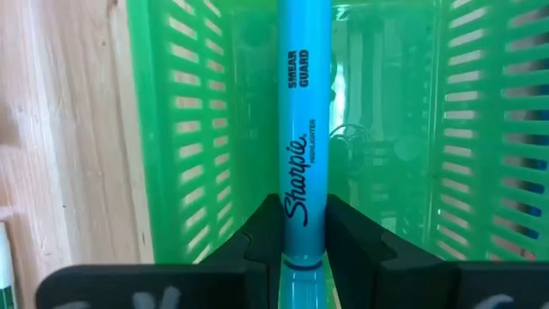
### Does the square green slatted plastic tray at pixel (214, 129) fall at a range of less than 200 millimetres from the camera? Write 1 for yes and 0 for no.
1

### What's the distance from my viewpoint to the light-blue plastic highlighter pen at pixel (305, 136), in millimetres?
89 millimetres.

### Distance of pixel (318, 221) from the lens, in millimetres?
93 millimetres.

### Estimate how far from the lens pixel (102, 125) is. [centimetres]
12.5 centimetres.

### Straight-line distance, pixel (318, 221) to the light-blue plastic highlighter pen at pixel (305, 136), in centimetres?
2.9 centimetres.

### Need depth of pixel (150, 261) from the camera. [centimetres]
13.5 centimetres.

